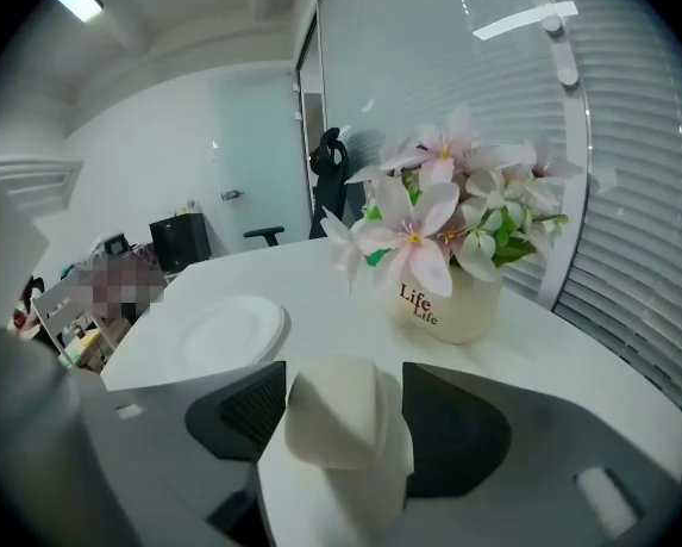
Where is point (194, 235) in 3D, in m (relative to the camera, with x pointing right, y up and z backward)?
(-1.379, 0.361, -1.411)

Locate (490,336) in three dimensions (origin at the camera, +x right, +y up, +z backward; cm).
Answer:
(16.3, -6.9, -15.3)

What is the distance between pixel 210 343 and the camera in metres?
0.18

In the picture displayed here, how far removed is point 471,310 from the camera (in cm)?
13.2

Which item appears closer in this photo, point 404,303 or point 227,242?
point 404,303

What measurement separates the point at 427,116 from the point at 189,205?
7.042 ft

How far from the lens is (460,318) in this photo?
13.9cm

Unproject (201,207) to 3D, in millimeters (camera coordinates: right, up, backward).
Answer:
(-1481, 696, -1580)

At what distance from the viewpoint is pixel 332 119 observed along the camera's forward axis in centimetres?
81.7

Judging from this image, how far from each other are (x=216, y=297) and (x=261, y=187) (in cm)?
183.7

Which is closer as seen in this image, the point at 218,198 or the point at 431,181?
the point at 431,181

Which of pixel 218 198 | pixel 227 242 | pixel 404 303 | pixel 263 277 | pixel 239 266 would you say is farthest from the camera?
pixel 227 242

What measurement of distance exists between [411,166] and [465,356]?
171 millimetres

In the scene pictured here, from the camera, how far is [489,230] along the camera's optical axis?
0.252 feet

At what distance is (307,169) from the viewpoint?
179.9 centimetres

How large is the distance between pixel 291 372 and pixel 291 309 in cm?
10.0

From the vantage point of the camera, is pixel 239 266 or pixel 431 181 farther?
pixel 239 266

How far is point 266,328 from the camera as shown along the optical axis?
197 millimetres

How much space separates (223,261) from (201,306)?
9.20 inches

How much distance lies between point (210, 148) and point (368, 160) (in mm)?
1820

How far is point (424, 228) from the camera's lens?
0.284 feet

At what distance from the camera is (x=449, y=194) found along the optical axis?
7.3 centimetres

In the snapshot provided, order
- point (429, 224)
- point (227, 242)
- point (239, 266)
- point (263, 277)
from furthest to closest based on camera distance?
point (227, 242)
point (239, 266)
point (263, 277)
point (429, 224)
